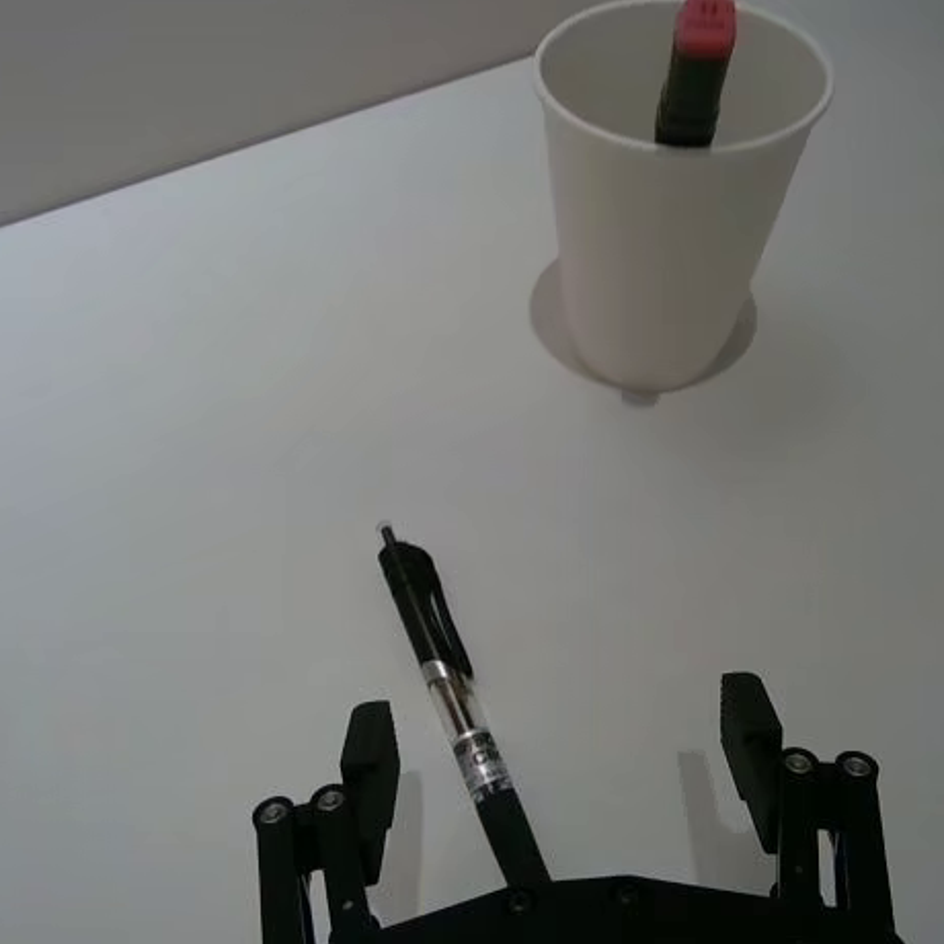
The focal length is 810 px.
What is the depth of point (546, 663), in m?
0.245
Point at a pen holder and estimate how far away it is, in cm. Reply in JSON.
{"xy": [682, 198], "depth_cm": 22.6}
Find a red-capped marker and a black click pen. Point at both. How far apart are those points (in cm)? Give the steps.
Red-capped marker: at (698, 68), depth: about 18.4 cm
Black click pen: at (452, 704), depth: about 23.0 cm
Difference across the image: about 17.1 cm
Depth difference = 23.0 - 18.4 = 4.6 cm
Straight-line distance = sqrt(difference across the image^2 + depth difference^2) = sqrt(17.1^2 + 4.6^2) = 17.7 cm
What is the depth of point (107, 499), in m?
0.271
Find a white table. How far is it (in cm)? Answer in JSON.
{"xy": [115, 417], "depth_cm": 29.3}
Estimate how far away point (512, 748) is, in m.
0.230
